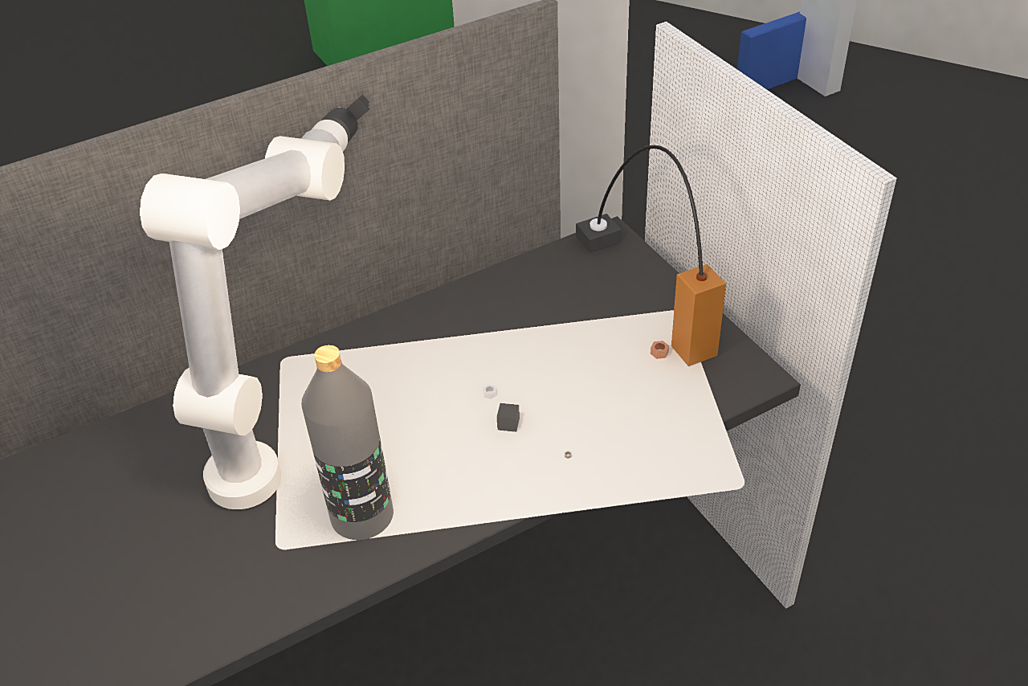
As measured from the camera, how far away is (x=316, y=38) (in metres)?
3.730

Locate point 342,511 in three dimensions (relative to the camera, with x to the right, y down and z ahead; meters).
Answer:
(-0.227, 0.223, 1.463)

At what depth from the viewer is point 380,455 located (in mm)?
1435

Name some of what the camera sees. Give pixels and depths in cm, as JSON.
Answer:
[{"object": "block", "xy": [507, 417], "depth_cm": 161.7}]

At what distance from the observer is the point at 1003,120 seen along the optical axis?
10.991 ft

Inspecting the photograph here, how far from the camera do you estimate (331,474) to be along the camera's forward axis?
1412mm

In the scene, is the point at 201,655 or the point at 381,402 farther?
the point at 381,402

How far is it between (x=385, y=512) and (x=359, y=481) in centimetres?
9.3

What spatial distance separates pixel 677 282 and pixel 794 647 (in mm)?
850

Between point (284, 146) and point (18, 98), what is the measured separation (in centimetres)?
258.1

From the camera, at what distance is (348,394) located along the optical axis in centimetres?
134.0

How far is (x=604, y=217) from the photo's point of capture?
1.949 metres

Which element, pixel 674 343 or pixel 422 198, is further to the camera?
pixel 422 198

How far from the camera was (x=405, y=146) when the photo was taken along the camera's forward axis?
1.945 m

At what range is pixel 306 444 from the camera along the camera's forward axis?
1632 mm

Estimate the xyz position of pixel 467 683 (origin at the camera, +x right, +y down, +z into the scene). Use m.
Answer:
(-0.088, 0.638, 2.067)

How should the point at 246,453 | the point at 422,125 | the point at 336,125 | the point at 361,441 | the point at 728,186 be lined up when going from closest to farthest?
the point at 361,441
the point at 246,453
the point at 336,125
the point at 728,186
the point at 422,125

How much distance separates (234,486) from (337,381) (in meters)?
0.310
